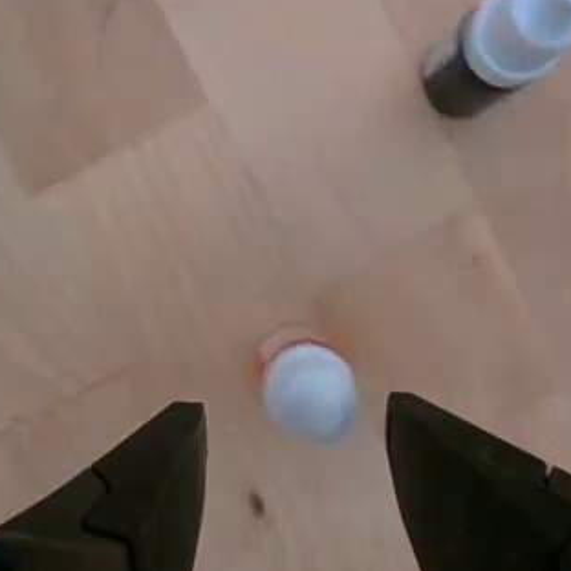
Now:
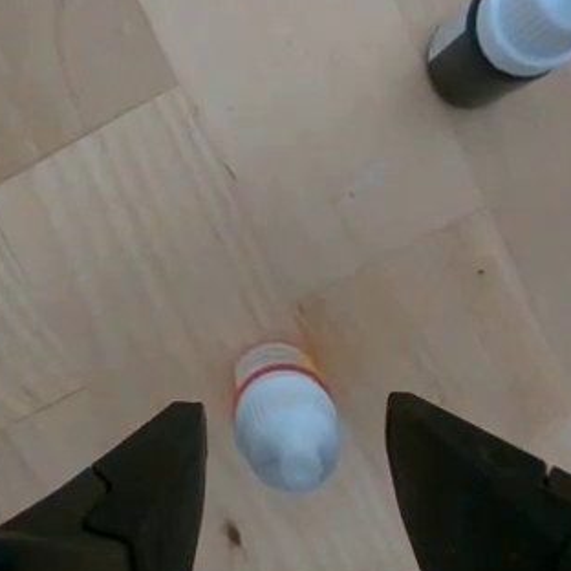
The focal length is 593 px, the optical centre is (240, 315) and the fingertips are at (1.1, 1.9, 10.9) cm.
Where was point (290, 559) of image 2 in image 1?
[309, 525]
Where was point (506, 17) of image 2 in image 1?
[488, 37]
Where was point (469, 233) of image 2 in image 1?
[464, 228]
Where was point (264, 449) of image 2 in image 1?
[288, 419]
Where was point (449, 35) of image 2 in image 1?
[440, 55]
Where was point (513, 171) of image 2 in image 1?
[500, 173]
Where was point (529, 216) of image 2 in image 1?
[516, 213]
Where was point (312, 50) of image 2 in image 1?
[322, 70]
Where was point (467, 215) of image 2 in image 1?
[461, 212]
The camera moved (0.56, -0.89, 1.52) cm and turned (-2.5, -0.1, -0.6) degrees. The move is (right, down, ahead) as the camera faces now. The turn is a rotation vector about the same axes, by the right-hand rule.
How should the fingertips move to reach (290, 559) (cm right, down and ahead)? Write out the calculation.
In image 1: (309, 525)
Lens distortion: small
With the camera's turn undone = (309, 525) rotated by (2.5, 0.1, 0.6) degrees = (307, 497)
Shift in y = 497 - 559 = -62 px
Pixels from centre = 497 - 315 = 182 px
Depth = (focal length * move down - pixels from centre * move ahead) / shift = (593 * (-0.89) - 182 * 1.52) / (-62) = (-527.77 - 276.64) / (-62) = -804.41 / (-62) = 13.0 cm
Right of the camera = (x - centre x) * depth / focal length = (290 - 240) * 13.0 / 593 = 1.1 cm
Down from the camera = (y - centre y) * depth / focal length = (559 - 315) * 13.0 / 593 = 5.3 cm
Offset = (right, down, depth) - fingertips = (1.1, 5.3, 13.0) - (1.1, 1.9, 10.9) = (0.0, 3.4, 2.1) cm
Between the fingers? no
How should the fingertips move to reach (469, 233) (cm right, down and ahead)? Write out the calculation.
In image 1: (464, 228)
Lens distortion: small
With the camera's turn undone = (464, 228) rotated by (2.5, 0.1, 0.6) degrees = (468, 204)
Shift in y = 204 - 233 = -29 px
Pixels from centre = 204 - 315 = -111 px
Depth = (focal length * move down - pixels from centre * move ahead) / shift = (593 * (-0.89) - (-111) * 1.52) / (-29) = (-527.77 - (-168.72)) / (-29) = -359.05 / (-29) = 12.4 cm
Right of the camera = (x - centre x) * depth / focal length = (469 - 240) * 12.4 / 593 = 4.8 cm
Down from the camera = (y - centre y) * depth / focal length = (233 - 315) * 12.4 / 593 = -1.7 cm
Offset = (right, down, depth) - fingertips = (4.8, -1.7, 12.4) - (1.1, 1.9, 10.9) = (3.7, -3.6, 1.5) cm
Between the fingers? no
